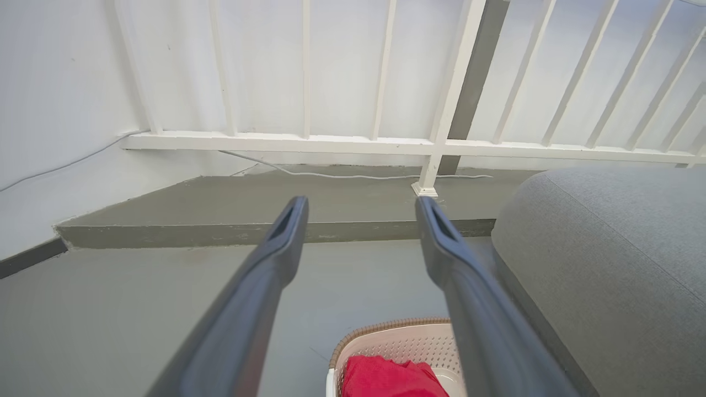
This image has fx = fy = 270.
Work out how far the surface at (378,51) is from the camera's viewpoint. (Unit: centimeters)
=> 86.6 centimetres
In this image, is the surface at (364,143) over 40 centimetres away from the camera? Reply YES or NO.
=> YES
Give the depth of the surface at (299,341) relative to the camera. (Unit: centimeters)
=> 54.1 centimetres
